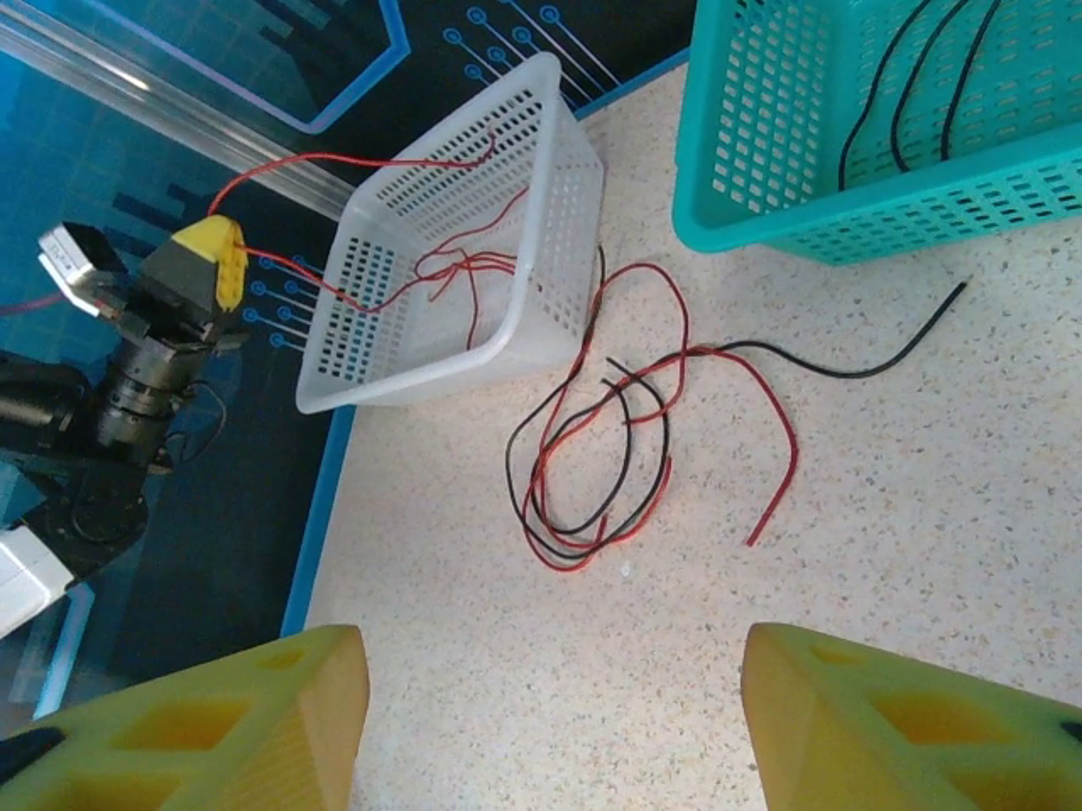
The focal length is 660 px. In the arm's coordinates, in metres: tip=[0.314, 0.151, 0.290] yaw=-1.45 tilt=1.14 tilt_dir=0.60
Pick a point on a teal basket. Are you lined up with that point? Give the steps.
Teal basket: at (783, 68)
Where the gripper would land if lowered straight down: (1038, 716)
Gap right in the picture ≈ -0.014 m
Gap up in the picture ≈ 0.361 m
Picture right, in the arm's axes = (cos(yaw), sin(yaw)) = (cos(-1.45), sin(-1.45)) = (0.121, -0.993)
Picture up, in the arm's axes = (-sin(yaw), cos(yaw)) = (0.993, 0.121)
Move = gap right × picture right + gap up × picture up = -0.014 × (0.121, -0.993) + 0.361 × (0.993, 0.121) = (0.357, 0.058) m
Goal = tip + move = (0.314, 0.151) + (0.357, 0.058) = (0.671, 0.209) m
Distance to move = √(0.357² + 0.058²) = 0.362 m
Lined up (within 0.02 m)? 0.362 ≥ 0.02, so no
